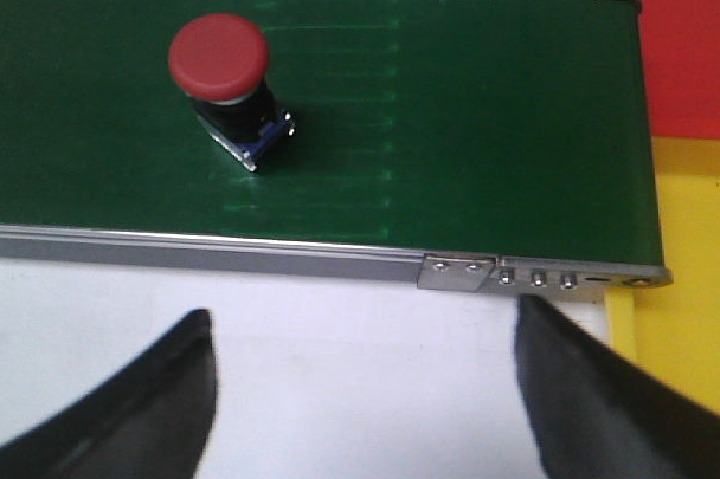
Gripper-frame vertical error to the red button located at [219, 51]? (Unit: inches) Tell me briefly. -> It's 1.7 in up in the gripper's frame.
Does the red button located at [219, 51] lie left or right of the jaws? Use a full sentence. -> In this image, the red button located at [219, 51] sits on the gripper's left.
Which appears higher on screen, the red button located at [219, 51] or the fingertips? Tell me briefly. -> The red button located at [219, 51] is higher in the image.
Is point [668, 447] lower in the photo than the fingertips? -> Yes.
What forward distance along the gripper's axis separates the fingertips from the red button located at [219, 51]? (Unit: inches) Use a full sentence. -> In the pointing direction, the distance still to close between the jaws and the red button located at [219, 51] is 4.8 in.
